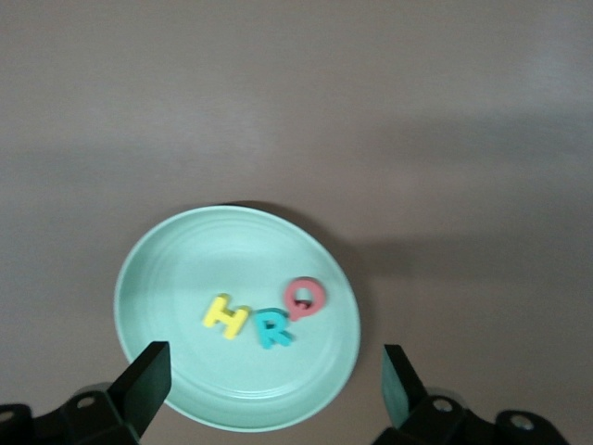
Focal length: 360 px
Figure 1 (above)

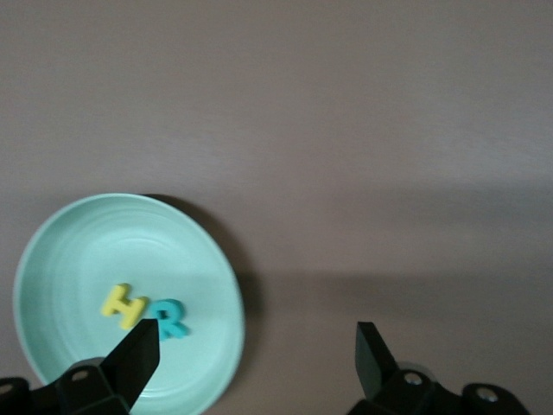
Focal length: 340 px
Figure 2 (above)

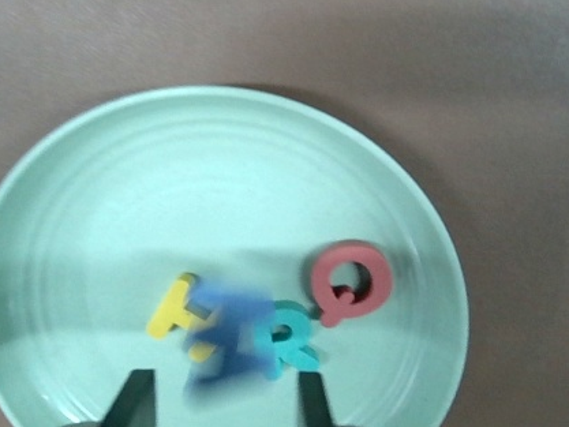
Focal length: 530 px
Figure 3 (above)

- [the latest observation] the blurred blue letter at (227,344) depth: 23.0 cm.
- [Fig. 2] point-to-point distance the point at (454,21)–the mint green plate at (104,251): 33.9 cm.
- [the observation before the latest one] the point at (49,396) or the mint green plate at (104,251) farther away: The mint green plate at (104,251).
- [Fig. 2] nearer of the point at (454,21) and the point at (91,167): The point at (454,21).
